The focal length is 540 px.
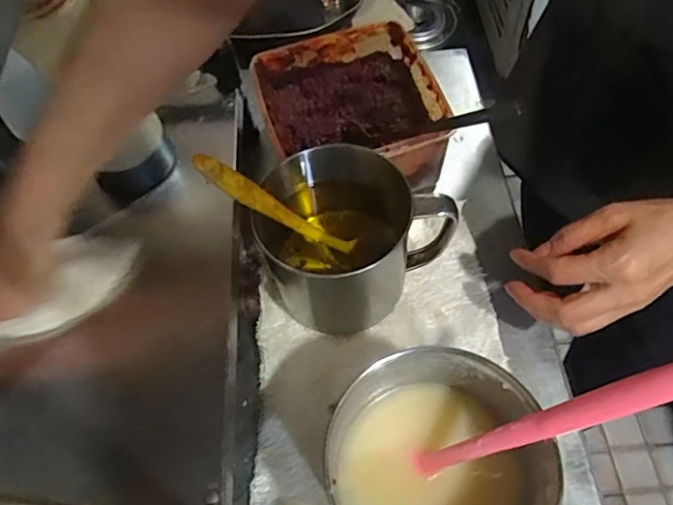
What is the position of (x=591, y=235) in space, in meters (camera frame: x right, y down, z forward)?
(0.174, -0.012, 0.369)

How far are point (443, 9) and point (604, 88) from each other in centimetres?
102.1

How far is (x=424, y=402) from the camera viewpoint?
0.367 m

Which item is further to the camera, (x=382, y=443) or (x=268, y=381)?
(x=268, y=381)

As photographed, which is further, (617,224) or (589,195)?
(589,195)

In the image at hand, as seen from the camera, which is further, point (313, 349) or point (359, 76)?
point (359, 76)

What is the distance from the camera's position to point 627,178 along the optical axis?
0.543 m

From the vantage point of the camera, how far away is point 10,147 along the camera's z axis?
340 millimetres

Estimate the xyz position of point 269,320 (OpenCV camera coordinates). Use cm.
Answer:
(-5.5, 5.6, 44.2)

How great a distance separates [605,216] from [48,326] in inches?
15.51

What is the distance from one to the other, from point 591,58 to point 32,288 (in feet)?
1.627

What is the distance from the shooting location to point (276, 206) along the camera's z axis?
0.377m

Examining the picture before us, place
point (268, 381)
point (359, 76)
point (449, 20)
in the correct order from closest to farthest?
point (268, 381) → point (359, 76) → point (449, 20)

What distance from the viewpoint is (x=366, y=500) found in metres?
0.343

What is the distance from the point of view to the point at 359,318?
421 millimetres

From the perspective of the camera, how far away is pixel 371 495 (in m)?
0.344

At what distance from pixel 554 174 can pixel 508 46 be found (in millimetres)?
762

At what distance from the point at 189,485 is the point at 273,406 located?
91mm

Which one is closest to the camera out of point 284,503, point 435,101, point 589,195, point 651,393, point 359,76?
point 651,393

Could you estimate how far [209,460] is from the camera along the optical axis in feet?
1.158

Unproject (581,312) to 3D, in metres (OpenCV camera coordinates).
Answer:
(0.162, 0.040, 0.358)

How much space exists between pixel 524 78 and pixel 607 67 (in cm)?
15.3

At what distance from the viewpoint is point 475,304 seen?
17.44 inches
